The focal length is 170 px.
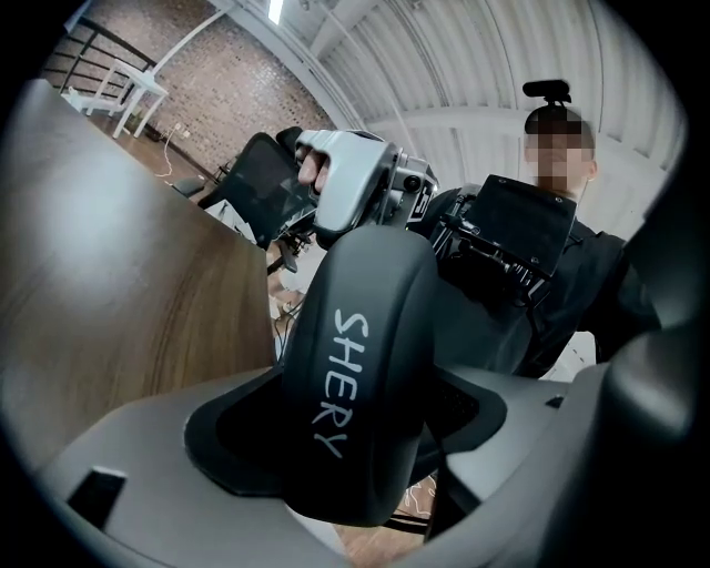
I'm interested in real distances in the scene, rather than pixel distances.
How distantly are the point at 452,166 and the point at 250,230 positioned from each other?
3.082 meters

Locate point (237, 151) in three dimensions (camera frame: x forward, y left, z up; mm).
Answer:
(2220, 2009, 2267)

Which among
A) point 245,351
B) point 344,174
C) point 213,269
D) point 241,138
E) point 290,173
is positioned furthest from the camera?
point 241,138

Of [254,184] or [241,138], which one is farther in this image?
[241,138]

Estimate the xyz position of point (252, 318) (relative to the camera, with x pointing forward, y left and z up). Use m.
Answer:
(0.304, 0.197, -0.081)

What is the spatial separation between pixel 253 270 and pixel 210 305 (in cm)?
19.9

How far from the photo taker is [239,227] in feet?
2.597

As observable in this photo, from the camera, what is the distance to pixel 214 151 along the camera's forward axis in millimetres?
2015

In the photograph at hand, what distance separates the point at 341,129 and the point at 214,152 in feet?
7.963

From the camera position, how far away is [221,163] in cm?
219.6

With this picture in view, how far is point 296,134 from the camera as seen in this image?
787 millimetres

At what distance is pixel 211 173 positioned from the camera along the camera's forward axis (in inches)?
85.96

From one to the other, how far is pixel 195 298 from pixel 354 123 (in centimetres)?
385.0

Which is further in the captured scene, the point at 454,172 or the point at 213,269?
the point at 454,172

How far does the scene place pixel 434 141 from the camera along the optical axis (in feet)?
6.807

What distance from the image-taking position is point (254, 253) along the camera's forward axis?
0.485 meters

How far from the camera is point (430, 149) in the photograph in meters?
2.260

